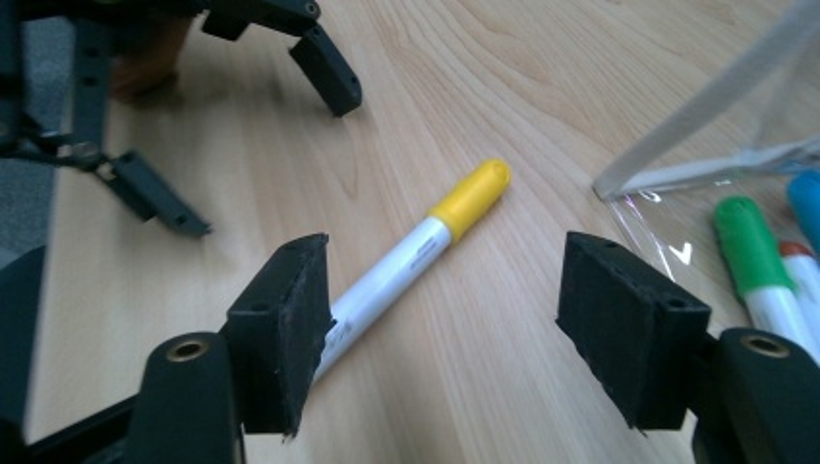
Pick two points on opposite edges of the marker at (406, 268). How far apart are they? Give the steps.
Physical size ≈ 1.3 cm
Edge pixels: (390, 252), (415, 277)
Size in pixels = √((415 - 390)² + (277 - 252)²) = 35 px
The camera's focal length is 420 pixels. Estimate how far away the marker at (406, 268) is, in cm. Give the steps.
Distance = focal length × physical size / size in pixels = 420 × 1.3 / 35 = 15.6 cm
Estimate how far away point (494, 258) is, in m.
0.18
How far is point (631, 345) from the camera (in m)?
0.07
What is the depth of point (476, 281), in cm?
17.0
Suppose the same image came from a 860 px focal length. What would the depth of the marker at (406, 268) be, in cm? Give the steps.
Distance = focal length × physical size / size in pixels = 860 × 1.3 / 35 = 31.9 cm
